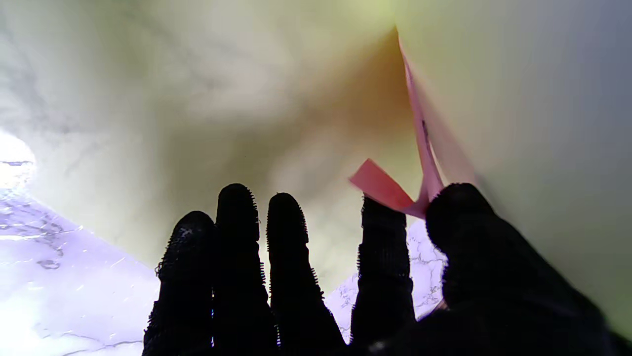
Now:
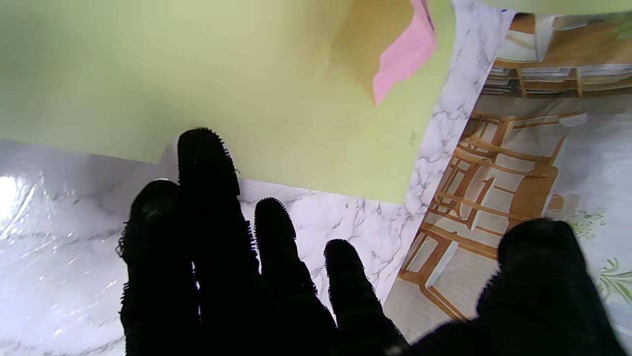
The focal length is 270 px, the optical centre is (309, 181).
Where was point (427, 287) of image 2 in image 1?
out of view
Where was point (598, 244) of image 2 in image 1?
out of view
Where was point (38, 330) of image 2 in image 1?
out of view
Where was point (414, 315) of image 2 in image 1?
out of view
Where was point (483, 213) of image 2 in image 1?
out of view
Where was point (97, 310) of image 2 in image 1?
out of view
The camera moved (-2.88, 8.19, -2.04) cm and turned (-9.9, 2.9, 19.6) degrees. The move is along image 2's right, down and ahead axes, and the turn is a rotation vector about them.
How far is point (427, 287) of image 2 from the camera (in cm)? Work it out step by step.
Match in image 1: out of view, so can't triangulate
Depth by eye ≈ 56.7 cm
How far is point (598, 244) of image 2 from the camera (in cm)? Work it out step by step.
Match in image 1: out of view, so can't triangulate
Depth by eye ≈ 48.4 cm
